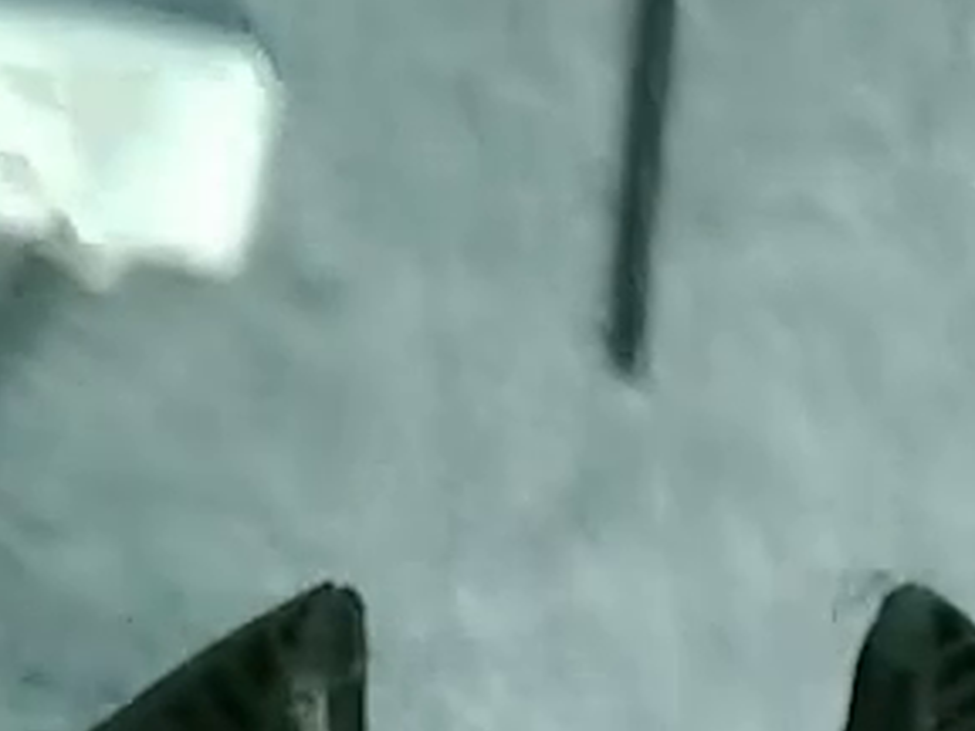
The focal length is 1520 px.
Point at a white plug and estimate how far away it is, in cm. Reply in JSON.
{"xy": [106, 133], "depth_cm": 21.0}
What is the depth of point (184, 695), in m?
0.11
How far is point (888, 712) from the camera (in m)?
0.11
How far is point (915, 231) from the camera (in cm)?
23.1
